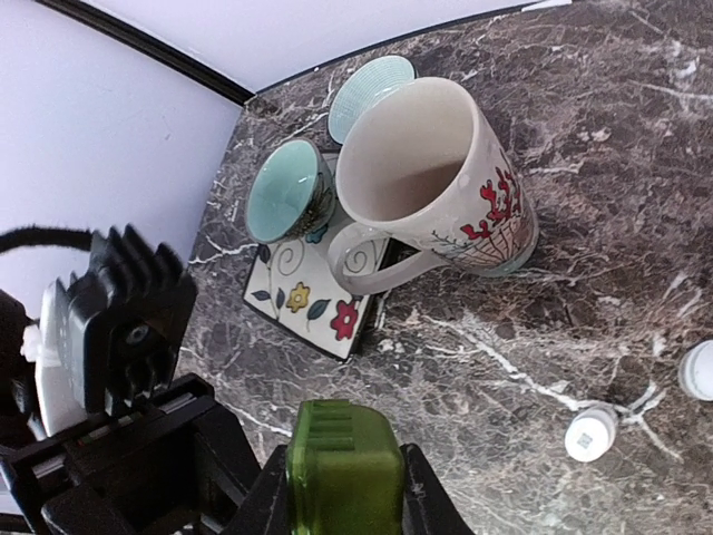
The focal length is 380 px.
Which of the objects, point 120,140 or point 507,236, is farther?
point 120,140

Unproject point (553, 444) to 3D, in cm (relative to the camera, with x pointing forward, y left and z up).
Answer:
(21.6, -14.1, -12.0)

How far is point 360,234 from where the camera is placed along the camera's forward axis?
22.1cm

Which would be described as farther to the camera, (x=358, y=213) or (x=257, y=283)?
(x=257, y=283)

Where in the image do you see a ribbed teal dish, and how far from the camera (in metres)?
(362, 89), 0.390 metres

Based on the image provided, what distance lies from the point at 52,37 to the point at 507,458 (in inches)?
35.39

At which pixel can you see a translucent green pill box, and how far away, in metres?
(341, 466), 0.070 metres

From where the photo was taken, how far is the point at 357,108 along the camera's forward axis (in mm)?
396

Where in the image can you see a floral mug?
[446, 178]

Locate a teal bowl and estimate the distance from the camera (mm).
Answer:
(287, 192), 430 mm

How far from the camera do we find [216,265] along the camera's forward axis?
1.961 ft

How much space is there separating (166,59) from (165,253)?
740 millimetres

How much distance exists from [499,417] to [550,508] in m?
0.080

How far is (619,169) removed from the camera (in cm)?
22.8

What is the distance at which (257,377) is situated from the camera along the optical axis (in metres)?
0.448

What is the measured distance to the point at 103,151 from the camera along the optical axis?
0.588 metres

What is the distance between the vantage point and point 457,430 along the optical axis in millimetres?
268

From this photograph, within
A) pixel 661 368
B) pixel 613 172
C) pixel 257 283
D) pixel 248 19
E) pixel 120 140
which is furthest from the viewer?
pixel 120 140

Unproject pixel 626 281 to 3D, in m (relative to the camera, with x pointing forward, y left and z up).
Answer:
(0.211, -0.190, -0.009)

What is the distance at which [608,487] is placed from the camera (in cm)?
17.9

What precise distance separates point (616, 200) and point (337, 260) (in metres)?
0.207
